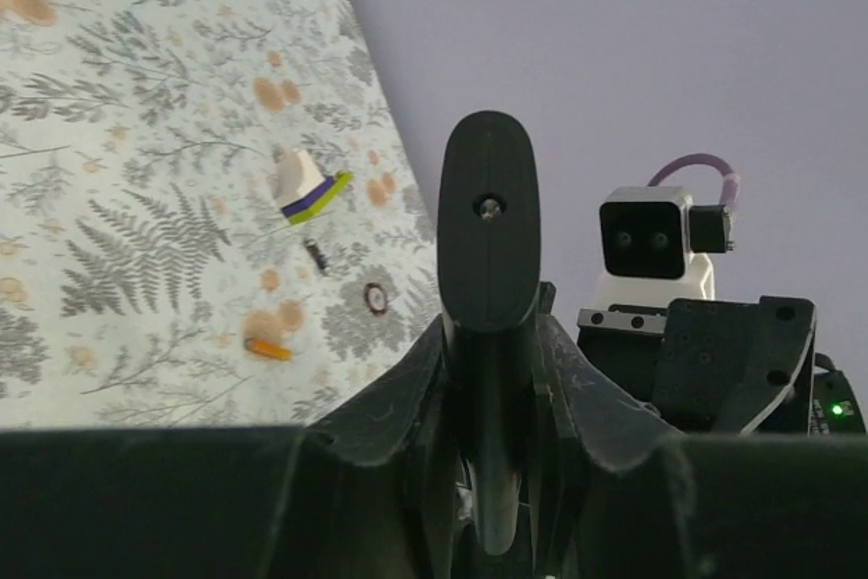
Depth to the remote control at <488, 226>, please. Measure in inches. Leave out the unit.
3
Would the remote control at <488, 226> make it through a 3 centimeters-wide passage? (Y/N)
Y
